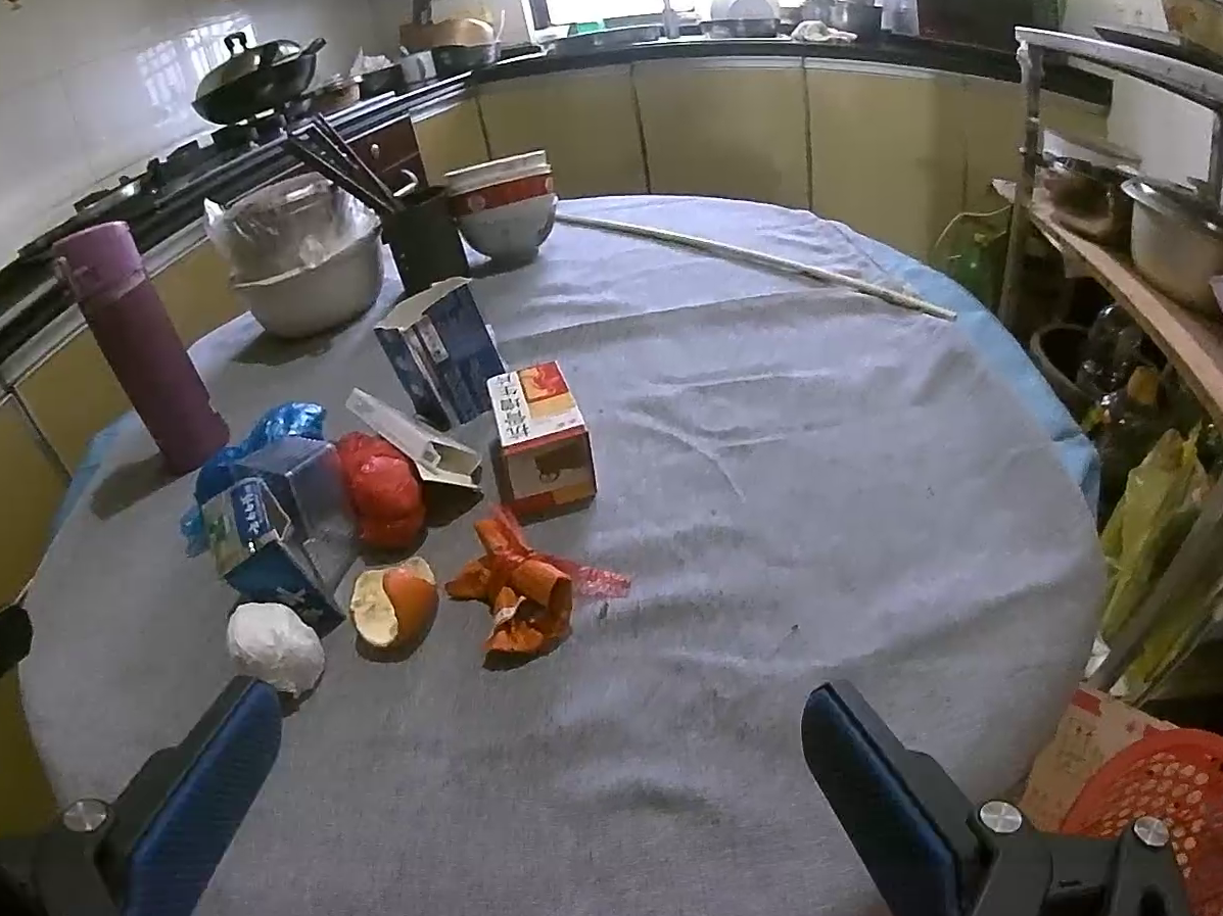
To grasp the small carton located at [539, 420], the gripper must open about 47 mm.
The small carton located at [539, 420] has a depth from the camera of 346 mm.
